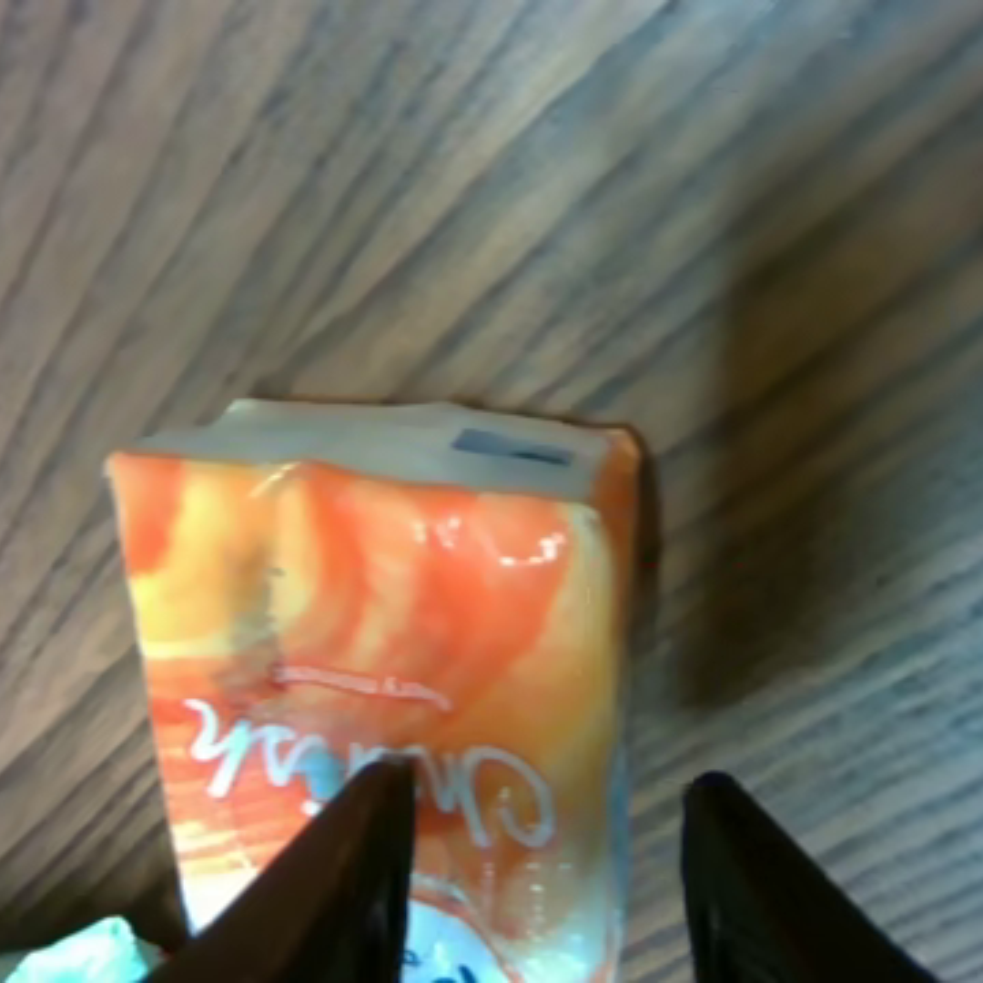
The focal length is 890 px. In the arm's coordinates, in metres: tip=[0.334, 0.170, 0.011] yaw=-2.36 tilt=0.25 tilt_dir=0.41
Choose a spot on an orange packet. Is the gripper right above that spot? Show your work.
Orange packet: at (386, 629)
Going straight down, the gripper lands at: (552, 813)
Offset right in the picture ≈ -0.016 m
Offset up in the picture ≈ 0.022 m
Picture right, in the arm's axes = (cos(yaw), sin(yaw)) = (cos(-2.36), sin(-2.36)) = (-0.710, -0.704)
Picture up, in the arm's axes = (-sin(yaw), cos(yaw)) = (0.704, -0.710)
Move = offset right · picture right + offset up · picture up = -0.016 · (-0.710, -0.704) + 0.022 · (0.704, -0.710) = (0.027, -0.004) m
Target = tip + move = (0.334, 0.170) + (0.027, -0.004) = (0.361, 0.166) m
Length of the move = √(0.027² + (-0.004)²) = 0.027 m
Lined up (within 0.02 m)? 0.027 ≥ 0.02, so no
